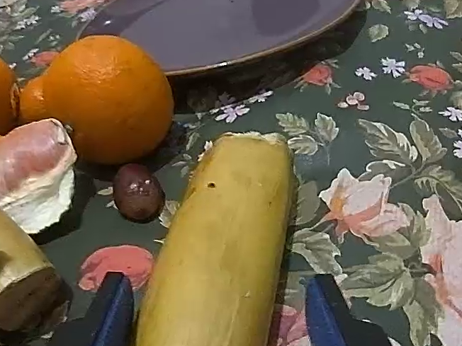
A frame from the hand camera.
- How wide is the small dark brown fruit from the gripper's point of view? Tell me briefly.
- That'd be about 2.1cm.
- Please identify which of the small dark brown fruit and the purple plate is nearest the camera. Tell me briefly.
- It looks like the small dark brown fruit is nearer.
